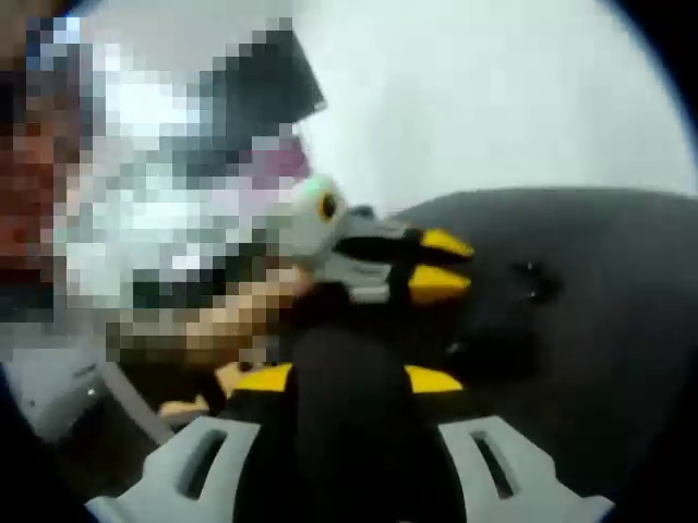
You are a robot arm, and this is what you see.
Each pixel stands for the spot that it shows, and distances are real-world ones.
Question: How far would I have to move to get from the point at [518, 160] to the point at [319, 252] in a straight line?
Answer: Roughly 63.1 cm

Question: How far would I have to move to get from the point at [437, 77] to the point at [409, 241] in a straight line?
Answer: Roughly 68.2 cm

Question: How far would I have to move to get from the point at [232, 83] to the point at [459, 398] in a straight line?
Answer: Roughly 83.0 cm

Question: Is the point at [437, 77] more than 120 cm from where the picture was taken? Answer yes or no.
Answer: No

